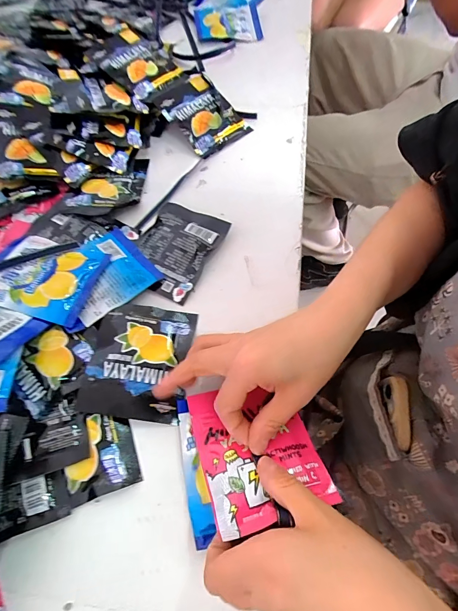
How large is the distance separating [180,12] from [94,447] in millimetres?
693

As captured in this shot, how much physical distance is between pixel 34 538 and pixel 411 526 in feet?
1.17

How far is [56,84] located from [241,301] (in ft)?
1.23

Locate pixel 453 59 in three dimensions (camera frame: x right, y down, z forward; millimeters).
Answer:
(465, -509, 684)

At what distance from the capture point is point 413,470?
0.30 meters

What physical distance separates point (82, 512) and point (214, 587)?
123mm

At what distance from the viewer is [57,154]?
0.39 metres

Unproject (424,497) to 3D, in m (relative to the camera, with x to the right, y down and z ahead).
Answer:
(0.182, 0.178, 0.303)

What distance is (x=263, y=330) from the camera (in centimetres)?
24.8

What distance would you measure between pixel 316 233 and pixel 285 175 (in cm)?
56.5

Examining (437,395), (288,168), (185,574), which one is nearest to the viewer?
(185,574)

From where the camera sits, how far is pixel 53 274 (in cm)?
31.9

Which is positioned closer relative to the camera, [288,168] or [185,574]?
[185,574]

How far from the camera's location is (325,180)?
0.74m

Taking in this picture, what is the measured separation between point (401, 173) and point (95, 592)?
792mm

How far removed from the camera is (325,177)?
73.8 centimetres

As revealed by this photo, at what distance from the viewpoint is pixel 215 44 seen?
21.23 inches

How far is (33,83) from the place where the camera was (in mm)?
416

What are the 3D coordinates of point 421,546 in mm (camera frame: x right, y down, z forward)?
(200, 250, 339)

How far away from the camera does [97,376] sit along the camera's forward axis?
0.28 meters

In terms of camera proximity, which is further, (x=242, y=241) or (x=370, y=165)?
(x=370, y=165)

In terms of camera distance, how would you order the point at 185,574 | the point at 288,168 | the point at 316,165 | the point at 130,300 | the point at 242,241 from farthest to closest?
the point at 316,165
the point at 288,168
the point at 242,241
the point at 130,300
the point at 185,574

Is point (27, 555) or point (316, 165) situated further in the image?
point (316, 165)
